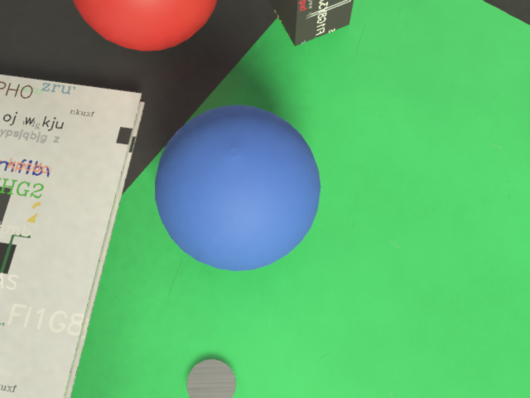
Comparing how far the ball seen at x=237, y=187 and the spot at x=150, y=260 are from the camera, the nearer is the ball seen at x=237, y=187.
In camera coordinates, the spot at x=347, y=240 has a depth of 29.4 cm.
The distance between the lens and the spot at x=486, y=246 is 29.3 cm.
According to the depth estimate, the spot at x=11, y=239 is 28.5 cm from the camera.
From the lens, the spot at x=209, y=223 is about 23.8 cm away.
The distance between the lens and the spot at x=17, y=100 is 31.0 cm.
